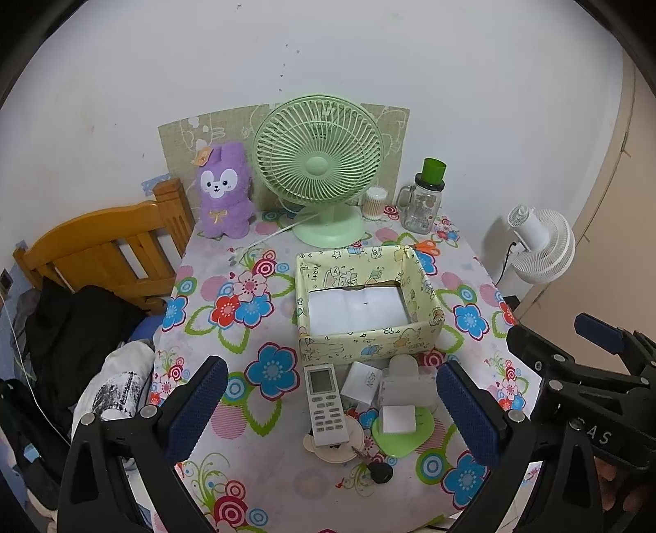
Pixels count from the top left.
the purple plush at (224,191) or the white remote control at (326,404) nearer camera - the white remote control
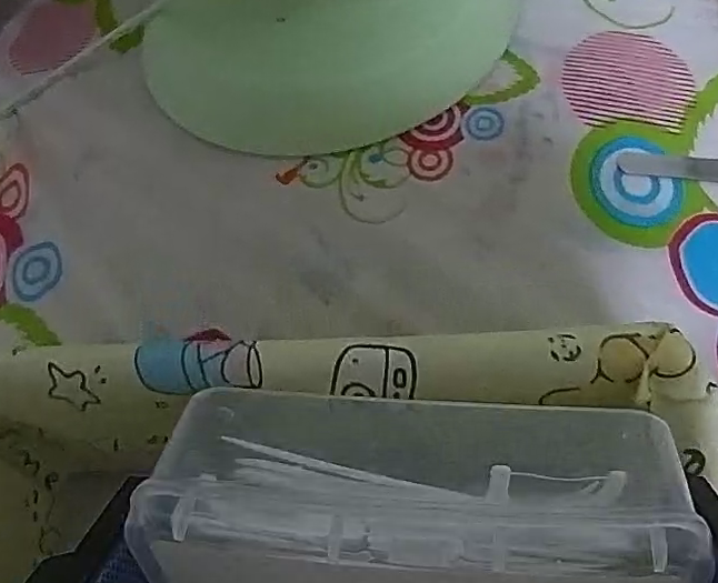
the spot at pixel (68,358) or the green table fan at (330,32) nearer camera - the spot at pixel (68,358)
